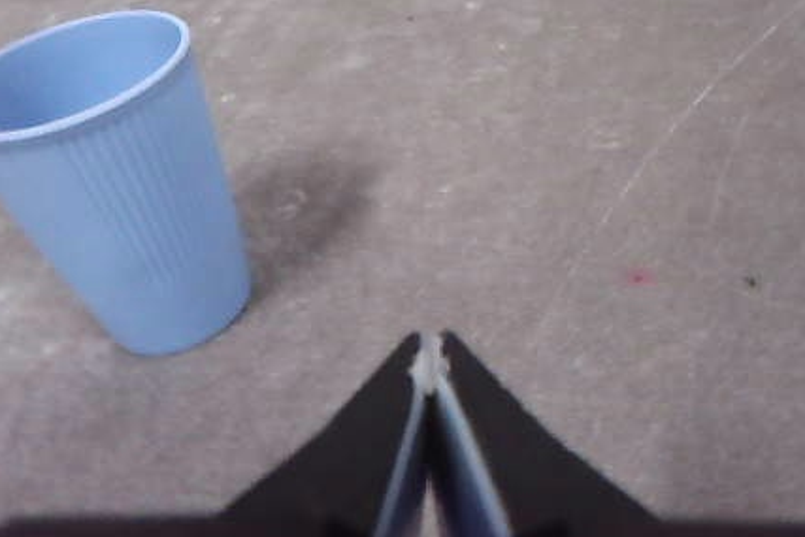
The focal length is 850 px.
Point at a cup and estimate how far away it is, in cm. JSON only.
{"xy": [83, 121], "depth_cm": 24.4}
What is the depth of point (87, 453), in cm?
28.4
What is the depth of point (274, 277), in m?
0.340
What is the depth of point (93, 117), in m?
0.245
